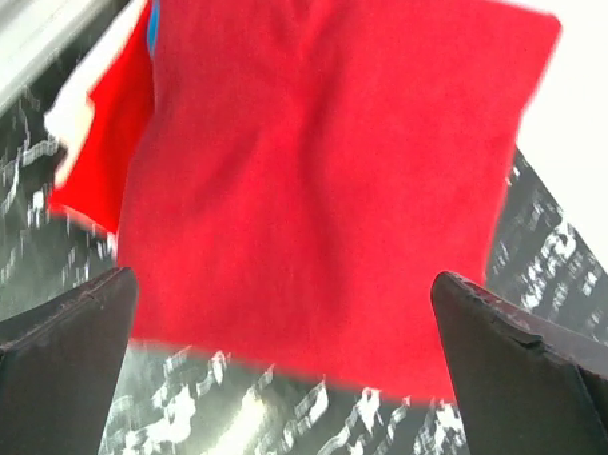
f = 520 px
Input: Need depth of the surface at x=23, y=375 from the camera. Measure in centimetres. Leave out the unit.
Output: 8.6
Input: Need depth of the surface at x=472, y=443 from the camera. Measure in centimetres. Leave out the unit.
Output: 12.2
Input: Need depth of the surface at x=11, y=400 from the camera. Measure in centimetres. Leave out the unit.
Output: 8.2
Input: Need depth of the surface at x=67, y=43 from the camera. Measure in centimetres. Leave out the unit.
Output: 34.1
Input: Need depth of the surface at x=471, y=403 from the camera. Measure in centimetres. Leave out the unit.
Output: 12.4
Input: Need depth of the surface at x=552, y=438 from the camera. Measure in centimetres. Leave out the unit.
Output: 8.6
